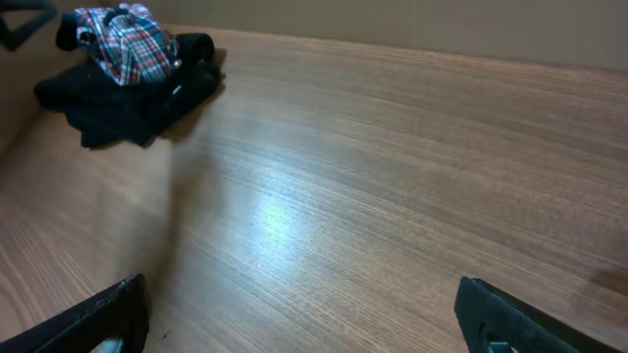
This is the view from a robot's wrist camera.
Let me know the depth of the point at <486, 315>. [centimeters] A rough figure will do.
Roughly 8 cm.
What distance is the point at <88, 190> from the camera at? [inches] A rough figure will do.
Roughly 22 in.
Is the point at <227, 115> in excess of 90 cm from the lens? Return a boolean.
False
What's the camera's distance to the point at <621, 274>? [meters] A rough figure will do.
Roughly 0.27 m.
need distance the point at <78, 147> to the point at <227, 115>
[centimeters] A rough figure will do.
Roughly 35 cm.
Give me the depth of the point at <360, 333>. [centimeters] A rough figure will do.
Roughly 32 cm.
